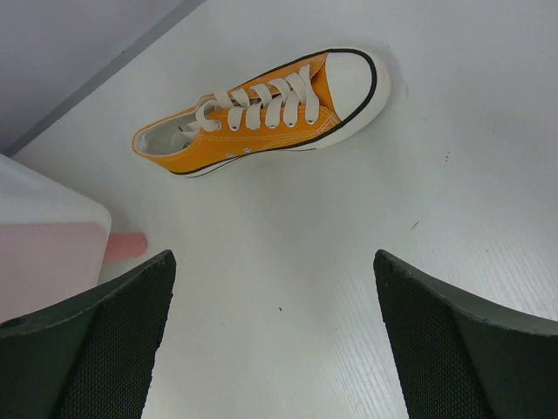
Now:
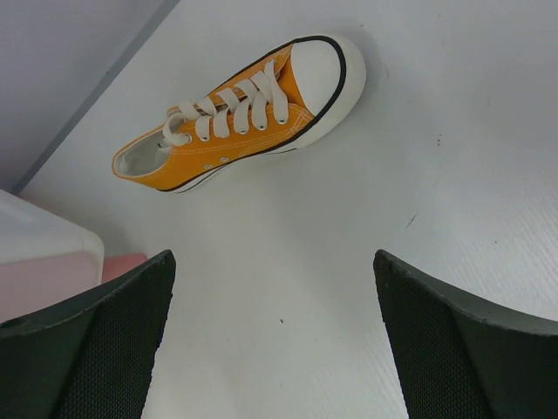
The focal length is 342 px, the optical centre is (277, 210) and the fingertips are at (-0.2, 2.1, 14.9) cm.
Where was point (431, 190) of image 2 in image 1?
[434, 200]
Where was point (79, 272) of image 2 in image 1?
[87, 243]
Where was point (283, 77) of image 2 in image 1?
[317, 81]
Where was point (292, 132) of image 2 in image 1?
[317, 132]
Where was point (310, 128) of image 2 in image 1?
[334, 132]
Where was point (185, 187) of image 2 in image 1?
[199, 172]
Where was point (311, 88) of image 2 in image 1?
[342, 95]
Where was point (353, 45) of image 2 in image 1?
[382, 63]
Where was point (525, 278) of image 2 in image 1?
[510, 283]
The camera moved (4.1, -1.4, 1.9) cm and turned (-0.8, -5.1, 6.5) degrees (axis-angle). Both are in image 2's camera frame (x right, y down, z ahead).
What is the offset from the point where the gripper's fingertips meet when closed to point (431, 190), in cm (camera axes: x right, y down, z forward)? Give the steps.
Same point in image 1: (434, 200)
Lens distortion: small
Corrected for the turn = (434, 200) rotated by (0.8, 5.1, -6.5) degrees = (470, 174)
Shift in x = 470 - 431 = 39 px
Pixels from centre = 470 - 277 = 193 px
Depth = (focal length * move right - pixels from centre * move ahead) / shift = (342 * 4.1 - 193 * 1.9) / 39 = (1402.2 - 366.7) / 39 = 1035.5 / 39 = 26.6 cm
Right of the camera = (x - centre x) * depth / focal length = (431 - 277) * 26.6 / 342 = 12.0 cm
Down from the camera = (y - centre y) * depth / focal length = (190 - 210) * 26.6 / 342 = -1.6 cm
From the fingertips = (right, down, depth) - fingertips = (12.0, -1.6, 26.6) - (-0.2, 2.1, 14.9) = (12.2, -3.7, 11.7) cm
Between the fingers? no
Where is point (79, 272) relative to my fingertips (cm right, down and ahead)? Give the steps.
Same point in image 1: (87, 243)
Lens distortion: small
Corrected for the turn = (87, 243) rotated by (0.8, 5.1, -6.5) degrees = (130, 256)
Shift in x = 130 - 79 = 51 px
Pixels from centre = 130 - 277 = -147 px
Depth = (focal length * move right - pixels from centre * move ahead) / shift = (342 * 4.1 - (-147) * 1.9) / 51 = (1402.2 - (-279.3)) / 51 = 1681.5 / 51 = 33.0 cm
Right of the camera ≈ -19.3 cm
Down from the camera ≈ 6.1 cm
From the fingertips = (right, down, depth) - fingertips = (-19.3, 6.1, 33.0) - (-0.2, 2.1, 14.9) = (-19.1, 4.0, 18.1) cm
Between the fingers? no
